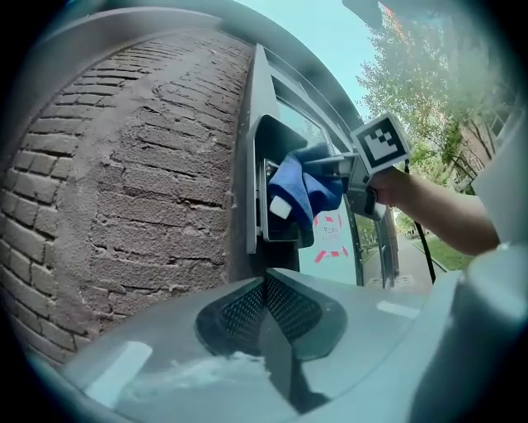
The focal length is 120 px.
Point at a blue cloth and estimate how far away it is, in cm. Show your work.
Pixel: (310, 194)
Endpoints: (287, 155), (330, 210)
Apparent size = sqrt((330 - 287)^2 + (210 - 155)^2) = 70 px
Physical size ≈ 13.8 cm
Depth = focal length * physical size / apparent size = 120 * 13.8 / 70 = 23.7 cm
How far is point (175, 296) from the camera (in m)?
0.189
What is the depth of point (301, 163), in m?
0.243
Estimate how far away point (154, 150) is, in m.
0.234
